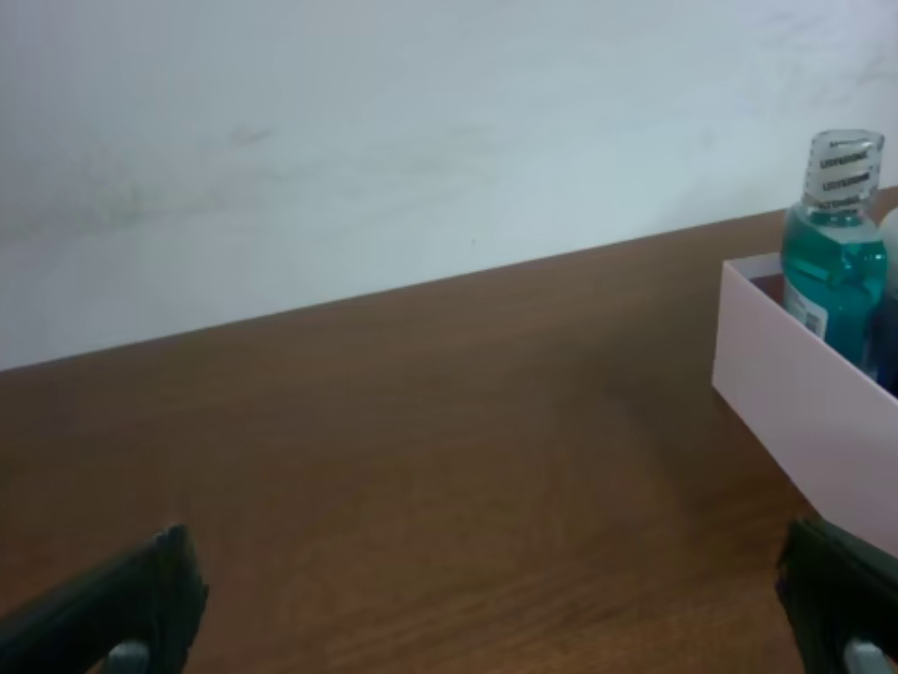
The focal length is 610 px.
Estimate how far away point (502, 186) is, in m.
0.61
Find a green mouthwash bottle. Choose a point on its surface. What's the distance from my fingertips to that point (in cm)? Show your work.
Where the fingertips would meet: pixel (492, 553), depth ≈ 9.5 cm
Green mouthwash bottle: pixel (835, 253), depth ≈ 29.2 cm
Forward = object depth - fingertip depth = 29.2 - 9.5 = 19.7 cm
Right of the fingertips ≈ 16.4 cm
Down from the fingertips ≈ -7.5 cm
Total distance = √(forward² + right² + down²) = √(19.7² + 16.4² + (-7.5)²) = 26.7 cm
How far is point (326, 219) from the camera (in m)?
0.59
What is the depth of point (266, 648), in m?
0.28
